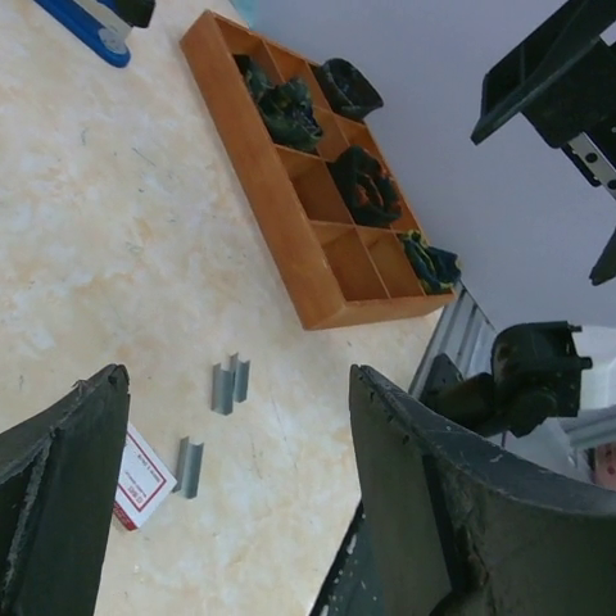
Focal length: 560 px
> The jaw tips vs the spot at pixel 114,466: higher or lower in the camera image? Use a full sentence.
The jaw tips are higher in the camera image.
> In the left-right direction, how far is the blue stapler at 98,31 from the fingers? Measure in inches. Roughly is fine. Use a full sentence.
Centering the tool tip on the blue stapler at 98,31 calls for a sideways translation of 5 in left.
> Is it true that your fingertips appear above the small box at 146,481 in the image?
Yes.
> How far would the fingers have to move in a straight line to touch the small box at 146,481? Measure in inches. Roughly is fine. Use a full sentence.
Measured from the fingertips, the small box at 146,481 is 7 in away.
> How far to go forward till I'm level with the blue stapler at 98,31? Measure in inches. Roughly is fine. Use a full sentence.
Ignoring sideways offset, the blue stapler at 98,31 is ahead of the fingertips along the approach axis by 16 in.
